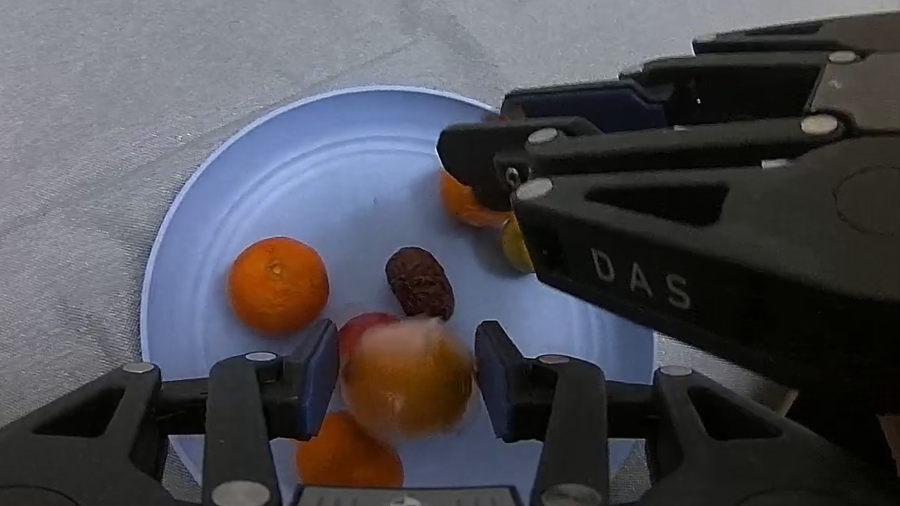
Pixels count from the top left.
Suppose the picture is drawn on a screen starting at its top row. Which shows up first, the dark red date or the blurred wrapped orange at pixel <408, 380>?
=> The dark red date.
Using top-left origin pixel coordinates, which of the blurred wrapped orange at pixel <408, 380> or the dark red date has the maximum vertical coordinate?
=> The blurred wrapped orange.
